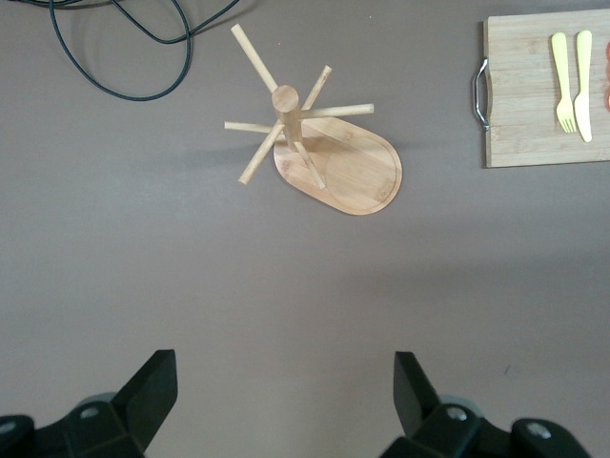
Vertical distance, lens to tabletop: 62.6 cm.
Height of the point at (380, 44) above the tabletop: 0.0 cm.
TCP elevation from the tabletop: 46.8 cm.
